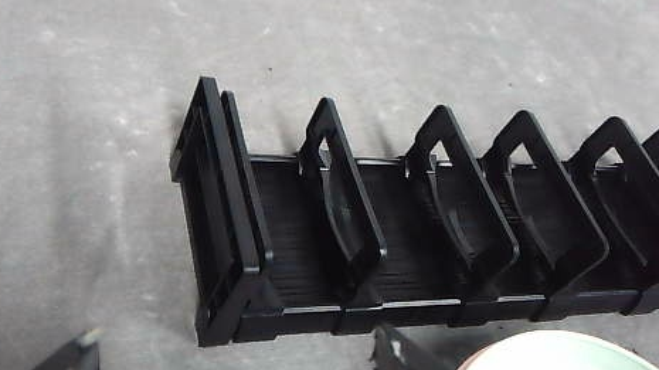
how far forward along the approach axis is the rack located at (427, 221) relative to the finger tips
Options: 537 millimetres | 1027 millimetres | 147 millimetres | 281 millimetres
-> 281 millimetres
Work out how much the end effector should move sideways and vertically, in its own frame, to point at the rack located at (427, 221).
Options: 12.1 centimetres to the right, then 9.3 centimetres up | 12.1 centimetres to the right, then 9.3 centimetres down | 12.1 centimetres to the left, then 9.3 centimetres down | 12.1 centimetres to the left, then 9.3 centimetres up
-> 12.1 centimetres to the right, then 9.3 centimetres down
